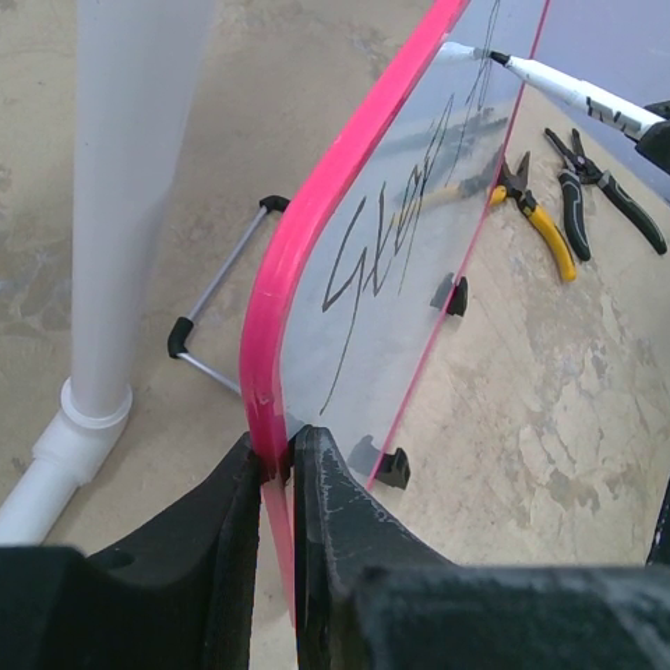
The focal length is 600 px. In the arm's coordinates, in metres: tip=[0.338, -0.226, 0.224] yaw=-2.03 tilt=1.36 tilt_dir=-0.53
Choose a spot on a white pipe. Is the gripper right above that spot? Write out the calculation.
White pipe: at (140, 38)
Spot straight below the gripper: (288, 438)
Offset right in the picture: about -0.049 m
Offset up in the picture: about 0.061 m
Picture right, in the arm's axes = (cos(yaw), sin(yaw)) = (cos(-2.03), sin(-2.03)) = (-0.443, -0.896)
Picture up, in the arm's axes = (-sin(yaw), cos(yaw)) = (0.896, -0.443)
Move = offset right * picture right + offset up * picture up = -0.049 * (-0.443, -0.896) + 0.061 * (0.896, -0.443) = (0.076, 0.017) m
Goal = tip + move = (0.338, -0.226) + (0.076, 0.017) = (0.414, -0.209) m
Distance to move = sqrt(0.076^2 + 0.017^2) = 0.078 m
Lined up (within 0.02 m)? 0.078 >= 0.02, so no
